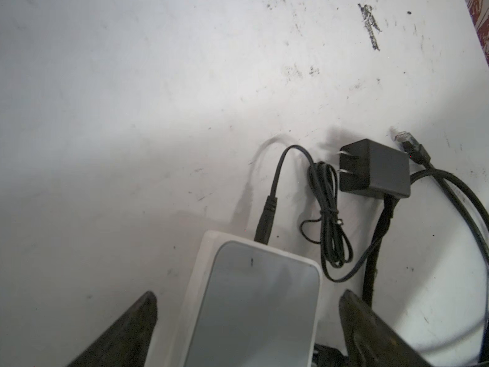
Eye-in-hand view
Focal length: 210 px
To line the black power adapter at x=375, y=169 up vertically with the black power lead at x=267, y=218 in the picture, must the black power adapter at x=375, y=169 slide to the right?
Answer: no
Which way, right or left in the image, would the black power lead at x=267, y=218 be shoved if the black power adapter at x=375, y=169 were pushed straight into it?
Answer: left
